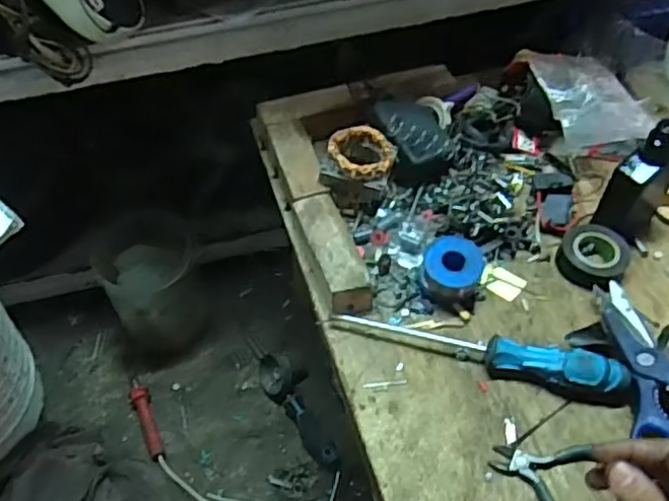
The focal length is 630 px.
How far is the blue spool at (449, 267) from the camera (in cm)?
57.3
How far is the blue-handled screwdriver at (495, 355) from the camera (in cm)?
53.9
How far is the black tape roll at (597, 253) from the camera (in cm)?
59.2
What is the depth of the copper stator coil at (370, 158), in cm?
62.8
